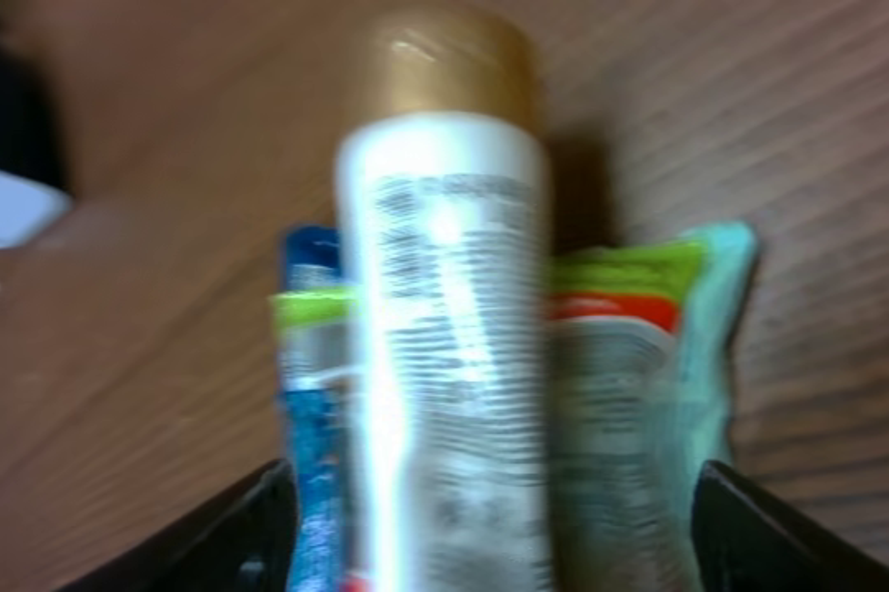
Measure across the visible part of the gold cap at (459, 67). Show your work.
Physical span ~ 4.0 cm
Edges: (363, 63), (532, 71)
Span in pixels = sqrt((532 - 363)**2 + (71 - 63)**2) = 169 px
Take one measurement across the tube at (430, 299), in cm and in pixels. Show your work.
Physical span ~ 4.2 cm
Edges: (361, 300), (540, 298)
Span in pixels = sqrt((540 - 361)**2 + (300 - 298)**2) = 179 px
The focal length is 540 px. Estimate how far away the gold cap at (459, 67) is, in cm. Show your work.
Distance = focal length * physical span / span in pixels = 540 * 4.0 / 169 = 12.8 cm
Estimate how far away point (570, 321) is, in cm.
13.0
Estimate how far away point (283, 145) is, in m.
0.241
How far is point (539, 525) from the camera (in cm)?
11.2
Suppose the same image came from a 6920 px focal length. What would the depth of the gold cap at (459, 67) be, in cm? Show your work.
Distance = focal length * physical span / span in pixels = 6920 * 4.0 / 169 = 163.8 cm
